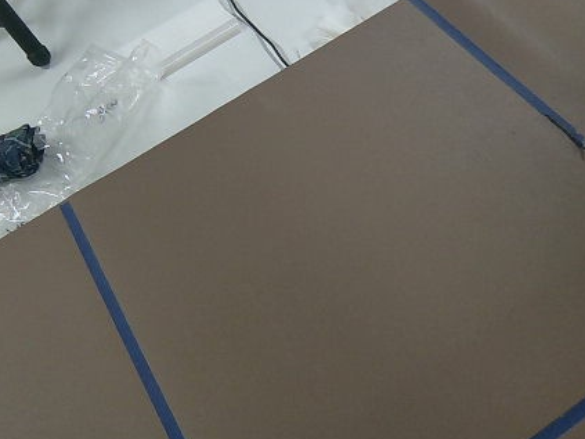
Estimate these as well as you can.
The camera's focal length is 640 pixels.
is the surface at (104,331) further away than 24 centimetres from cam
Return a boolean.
True

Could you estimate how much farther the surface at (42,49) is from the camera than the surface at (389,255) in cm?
32.7 centimetres, approximately.

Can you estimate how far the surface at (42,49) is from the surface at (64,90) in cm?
Somewhere around 9.6 centimetres.

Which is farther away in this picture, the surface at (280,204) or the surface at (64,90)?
It would be the surface at (64,90).

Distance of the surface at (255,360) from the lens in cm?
Somewhere near 49.9 centimetres.

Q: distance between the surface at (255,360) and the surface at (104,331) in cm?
Roughly 13.3 centimetres.

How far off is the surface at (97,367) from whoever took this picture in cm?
Around 52.1 centimetres.

